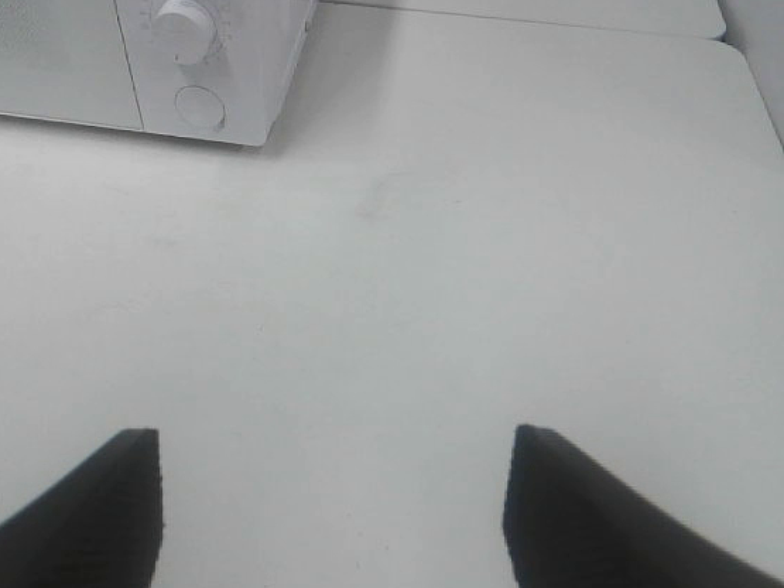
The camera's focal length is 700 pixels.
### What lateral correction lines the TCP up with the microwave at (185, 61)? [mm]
84 millimeters to the left

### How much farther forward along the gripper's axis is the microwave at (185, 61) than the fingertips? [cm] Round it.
37 centimeters

